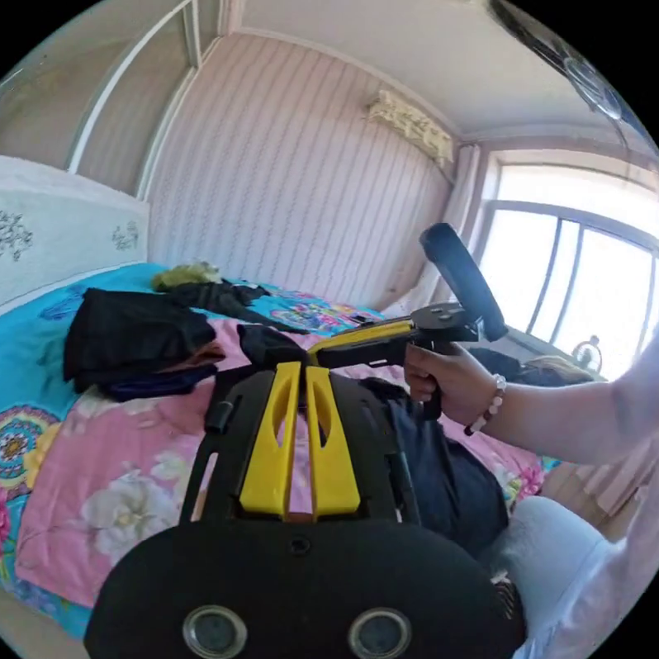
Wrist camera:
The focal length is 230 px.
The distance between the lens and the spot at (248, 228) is 80.6 in.
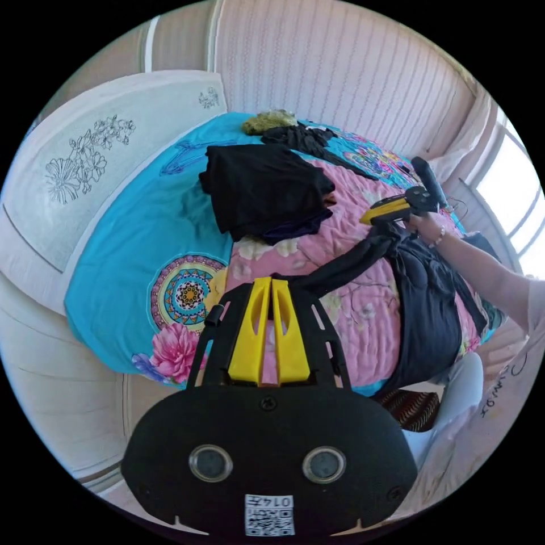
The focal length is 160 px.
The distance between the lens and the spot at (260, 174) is 15.0 in.
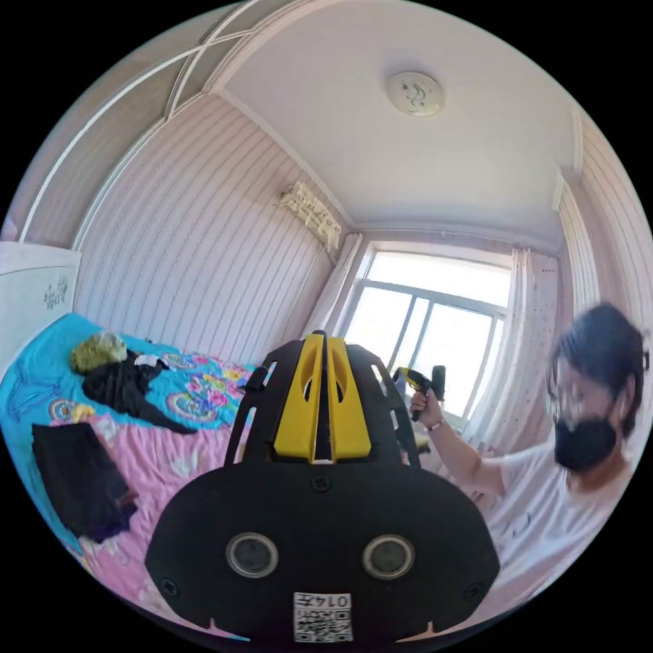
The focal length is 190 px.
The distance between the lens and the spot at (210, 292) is 75.8 in.
